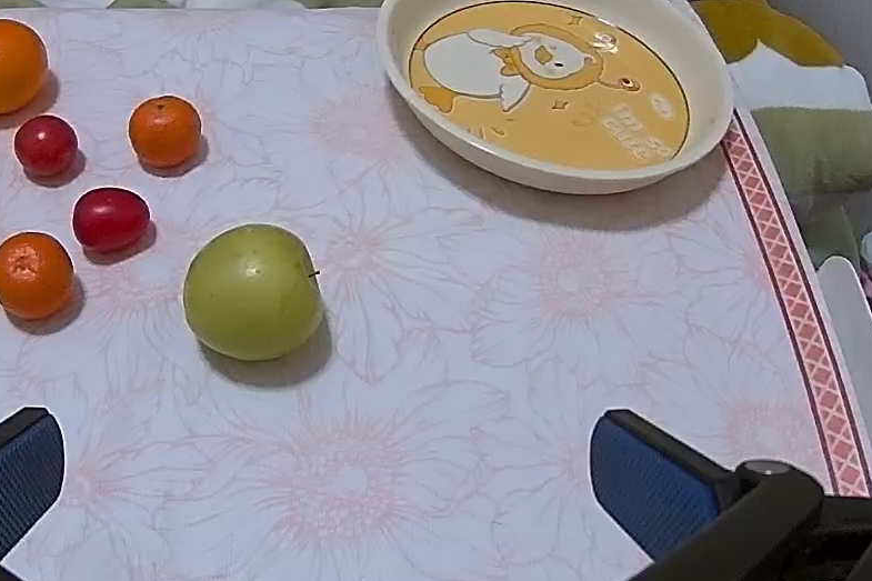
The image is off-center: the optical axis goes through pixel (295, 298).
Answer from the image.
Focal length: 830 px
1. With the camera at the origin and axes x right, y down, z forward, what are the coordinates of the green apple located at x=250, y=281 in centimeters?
(-2.5, 2.3, 31.1)
